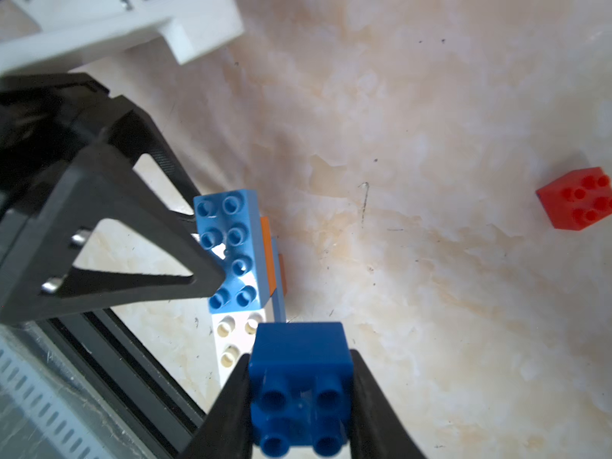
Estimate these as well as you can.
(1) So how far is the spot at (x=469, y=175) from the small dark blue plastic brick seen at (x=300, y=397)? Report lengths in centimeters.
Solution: I'd say 20.3 centimeters.
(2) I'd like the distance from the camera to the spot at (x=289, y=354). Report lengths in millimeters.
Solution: I'd say 84 millimeters.
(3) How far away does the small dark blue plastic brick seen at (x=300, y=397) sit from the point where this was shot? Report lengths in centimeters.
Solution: I'd estimate 8.2 centimeters.
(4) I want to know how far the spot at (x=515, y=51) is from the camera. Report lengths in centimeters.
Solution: The camera is 20.0 centimeters from the spot at (x=515, y=51).
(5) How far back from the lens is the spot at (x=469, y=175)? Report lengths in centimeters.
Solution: Roughly 20.7 centimeters from the viewpoint.
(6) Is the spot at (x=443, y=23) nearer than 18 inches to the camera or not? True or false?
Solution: true
